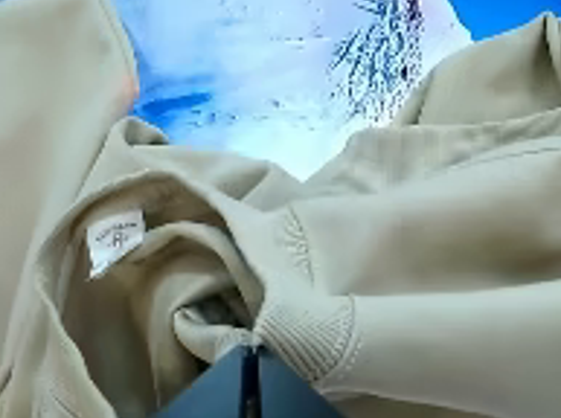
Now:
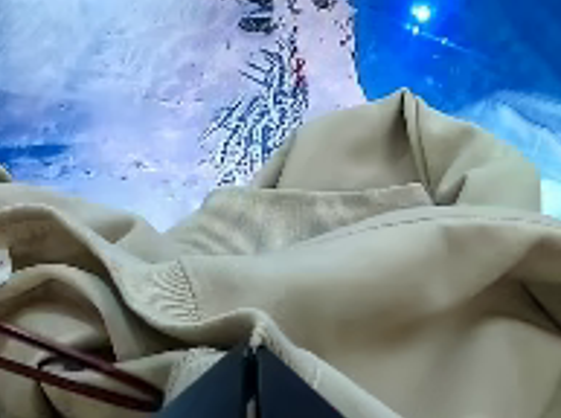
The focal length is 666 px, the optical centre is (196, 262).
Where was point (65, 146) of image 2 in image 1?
[209, 93]
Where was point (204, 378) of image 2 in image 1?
on the gripper
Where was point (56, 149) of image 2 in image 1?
[202, 97]
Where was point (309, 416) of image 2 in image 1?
on the gripper
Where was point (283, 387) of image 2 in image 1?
on the gripper
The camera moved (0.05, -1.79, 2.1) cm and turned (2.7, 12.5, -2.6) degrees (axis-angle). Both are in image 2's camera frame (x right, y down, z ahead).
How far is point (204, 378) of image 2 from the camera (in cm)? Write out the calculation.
Match in image 1: it moves with the camera, so can't triangulate
Estimated depth ≈ 14.1 cm
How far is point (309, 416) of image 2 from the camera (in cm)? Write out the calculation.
Match in image 1: it moves with the camera, so can't triangulate
Estimated depth ≈ 12.2 cm
